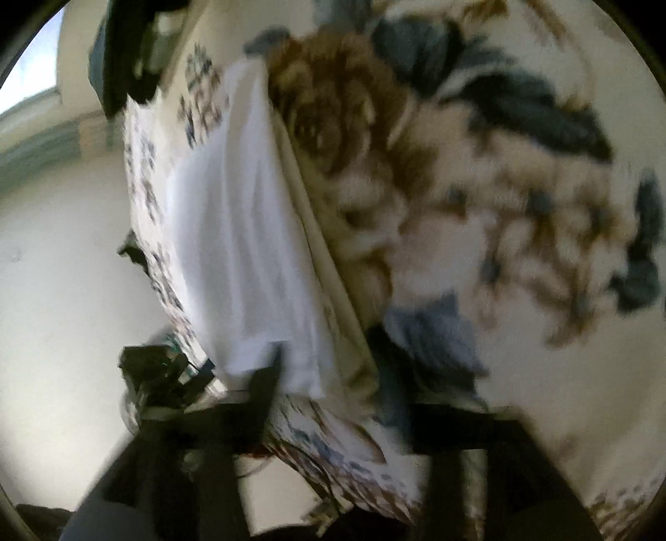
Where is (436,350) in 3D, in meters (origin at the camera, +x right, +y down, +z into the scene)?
(0.050, 0.032, 0.111)

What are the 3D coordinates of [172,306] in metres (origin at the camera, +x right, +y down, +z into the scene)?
(-0.406, 0.061, 0.560)

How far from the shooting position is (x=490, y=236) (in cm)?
8.1

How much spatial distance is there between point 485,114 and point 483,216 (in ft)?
0.128

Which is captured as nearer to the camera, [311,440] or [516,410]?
[516,410]

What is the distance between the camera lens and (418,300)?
4.42 inches

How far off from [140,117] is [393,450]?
803 millimetres

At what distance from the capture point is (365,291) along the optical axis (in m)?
0.134

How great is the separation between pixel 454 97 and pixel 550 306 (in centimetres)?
8.6

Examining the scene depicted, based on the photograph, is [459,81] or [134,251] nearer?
[459,81]

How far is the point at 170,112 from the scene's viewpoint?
0.256m

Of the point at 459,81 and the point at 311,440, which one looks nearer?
the point at 459,81

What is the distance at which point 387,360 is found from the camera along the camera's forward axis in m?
0.134

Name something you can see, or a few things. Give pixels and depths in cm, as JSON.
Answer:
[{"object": "blanket", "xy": [479, 200], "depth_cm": 8.0}]

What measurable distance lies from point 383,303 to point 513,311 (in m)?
0.065

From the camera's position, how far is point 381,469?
0.601 feet

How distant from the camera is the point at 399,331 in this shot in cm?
12.5

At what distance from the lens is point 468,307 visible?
9.5 cm
